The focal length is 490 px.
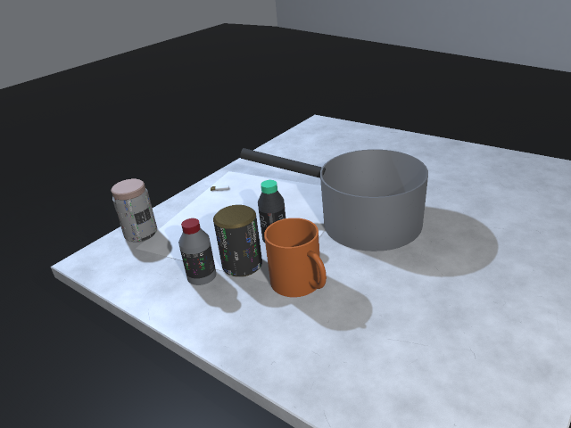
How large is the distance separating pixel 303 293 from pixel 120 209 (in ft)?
1.314

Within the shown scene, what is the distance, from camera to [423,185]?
2.825ft

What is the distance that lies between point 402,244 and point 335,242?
126 millimetres

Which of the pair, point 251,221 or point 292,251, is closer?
point 292,251

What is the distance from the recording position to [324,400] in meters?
0.629

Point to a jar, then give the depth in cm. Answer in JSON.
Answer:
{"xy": [134, 209], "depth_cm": 94.0}

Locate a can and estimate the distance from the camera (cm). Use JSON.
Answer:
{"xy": [238, 240], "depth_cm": 81.5}

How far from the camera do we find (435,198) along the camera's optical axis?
3.395 ft

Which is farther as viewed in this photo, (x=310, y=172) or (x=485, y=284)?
(x=310, y=172)

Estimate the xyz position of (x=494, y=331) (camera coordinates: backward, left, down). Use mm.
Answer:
(-705, -304, 170)

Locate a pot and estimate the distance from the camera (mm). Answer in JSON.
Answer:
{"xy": [366, 179], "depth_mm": 1029}

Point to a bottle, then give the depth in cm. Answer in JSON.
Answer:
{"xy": [270, 205], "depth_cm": 89.0}

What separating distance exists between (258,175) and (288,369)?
612 millimetres

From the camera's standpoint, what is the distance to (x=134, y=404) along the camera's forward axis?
1.447m

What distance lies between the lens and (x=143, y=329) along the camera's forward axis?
79.4 centimetres

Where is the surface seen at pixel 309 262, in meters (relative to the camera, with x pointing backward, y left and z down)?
(-0.775, -0.038, 0.078)

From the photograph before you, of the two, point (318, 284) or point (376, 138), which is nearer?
point (318, 284)

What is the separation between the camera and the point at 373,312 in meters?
0.758

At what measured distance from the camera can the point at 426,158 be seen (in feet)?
3.939

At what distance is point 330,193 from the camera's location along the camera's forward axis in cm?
87.9

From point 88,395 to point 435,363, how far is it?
3.960 feet
